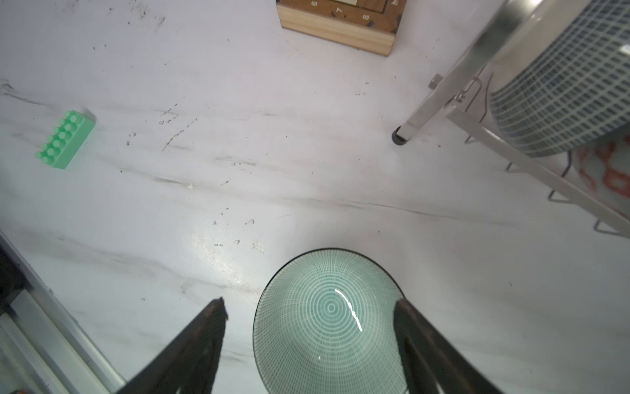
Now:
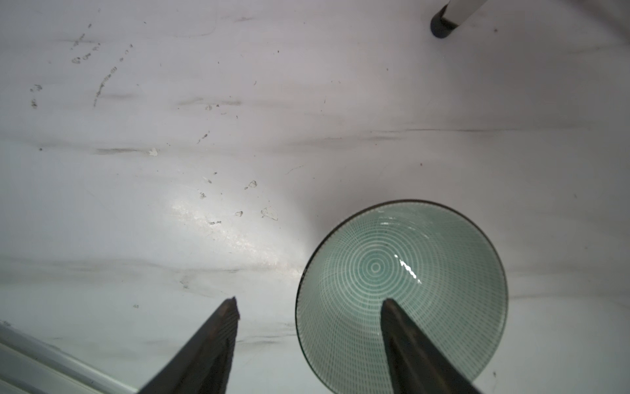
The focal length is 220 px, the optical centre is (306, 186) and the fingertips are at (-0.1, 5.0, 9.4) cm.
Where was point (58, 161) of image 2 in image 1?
[129, 181]
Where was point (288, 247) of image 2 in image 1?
[267, 276]
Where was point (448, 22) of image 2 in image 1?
[400, 137]
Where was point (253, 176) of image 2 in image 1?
[253, 216]
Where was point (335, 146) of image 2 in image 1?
[314, 205]
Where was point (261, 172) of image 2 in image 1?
[259, 214]
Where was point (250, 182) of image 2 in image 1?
[249, 220]
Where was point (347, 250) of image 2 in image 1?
[310, 286]
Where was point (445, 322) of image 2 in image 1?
[378, 368]
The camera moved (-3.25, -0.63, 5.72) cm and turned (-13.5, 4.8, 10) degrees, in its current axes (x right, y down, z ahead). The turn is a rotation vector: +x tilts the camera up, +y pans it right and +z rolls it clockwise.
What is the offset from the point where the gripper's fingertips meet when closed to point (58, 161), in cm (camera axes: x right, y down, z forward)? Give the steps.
Same point in image 1: (129, 181)
Lens distortion: small
Without the rotation = (129, 181) rotated by (13.5, -4.8, -10) degrees = (90, 162)
Shift in x = 90 - 58 = 32 px
Pixels from centre = 90 - 306 = -216 px
Depth = (focal length × move right - pixels from centre × move ahead) / shift = (220 × (-3.25) - (-216) × 5.72) / 32 = (-715 - (-1235.52)) / 32 = 520.52 / 32 = 16.3 cm
Right of the camera ≈ -18.4 cm
Down from the camera ≈ -1.7 cm
From the fingertips = (right, down, depth) - fingertips = (-18.4, -1.7, 16.3) - (-0.1, 5.0, 9.4) = (-18.3, -6.7, 6.9) cm
If I closed now, would that point be between the fingertips? no
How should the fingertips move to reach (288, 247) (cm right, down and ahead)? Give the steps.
Same point in image 1: (267, 276)
Lens distortion: small
Without the rotation = (267, 276) rotated by (13.5, -4.8, -10) degrees = (262, 227)
Shift in x = 262 - 288 = -26 px
Pixels from centre = 262 - 306 = -44 px
Depth = (focal length × move right - pixels from centre × move ahead) / shift = (220 × (-3.25) - (-44) × 5.72) / (-26) = (-715 - (-251.68)) / (-26) = -463.32 / (-26) = 17.8 cm
Right of the camera ≈ -1.5 cm
Down from the camera ≈ 4.6 cm
From the fingertips = (right, down, depth) - fingertips = (-1.5, 4.6, 17.8) - (-0.1, 5.0, 9.4) = (-1.4, -0.4, 8.4) cm
If I closed now, would that point be between the fingertips? no
